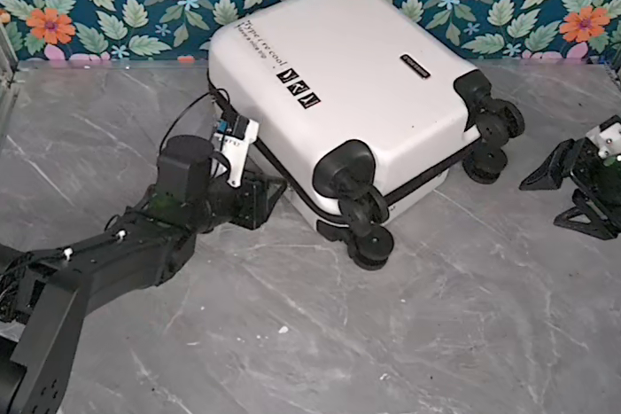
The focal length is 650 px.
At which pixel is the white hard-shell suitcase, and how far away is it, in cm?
(345, 93), 90.1 cm
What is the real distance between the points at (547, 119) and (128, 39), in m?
0.772
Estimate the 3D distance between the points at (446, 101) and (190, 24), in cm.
51.6
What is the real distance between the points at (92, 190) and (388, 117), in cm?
49.6
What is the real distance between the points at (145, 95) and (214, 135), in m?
0.400
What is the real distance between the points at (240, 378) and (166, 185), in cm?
30.7
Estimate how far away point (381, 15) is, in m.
1.015
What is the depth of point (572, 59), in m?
1.267
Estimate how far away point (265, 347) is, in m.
0.892
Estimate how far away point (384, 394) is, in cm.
85.5
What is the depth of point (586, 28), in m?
1.209
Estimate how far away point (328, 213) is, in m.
0.883
